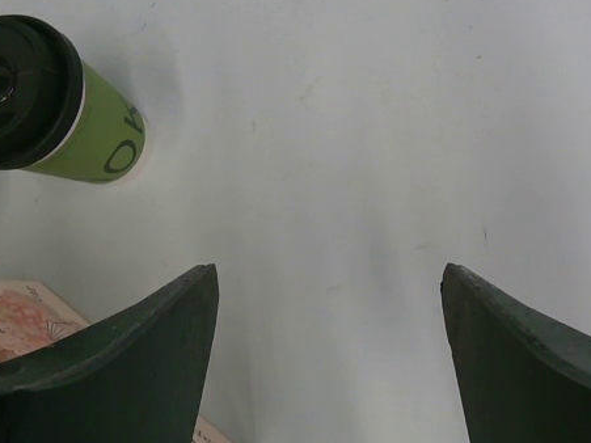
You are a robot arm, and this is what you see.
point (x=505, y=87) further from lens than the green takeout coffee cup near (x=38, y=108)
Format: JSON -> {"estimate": true}
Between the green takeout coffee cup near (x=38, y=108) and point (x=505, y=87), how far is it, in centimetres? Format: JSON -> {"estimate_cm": 27.9}
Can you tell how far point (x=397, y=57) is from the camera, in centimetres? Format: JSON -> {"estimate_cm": 34.8}
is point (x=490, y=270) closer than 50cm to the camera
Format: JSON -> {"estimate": true}
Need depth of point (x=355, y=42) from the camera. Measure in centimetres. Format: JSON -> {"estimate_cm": 35.7}
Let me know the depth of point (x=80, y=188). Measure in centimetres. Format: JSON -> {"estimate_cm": 39.4}
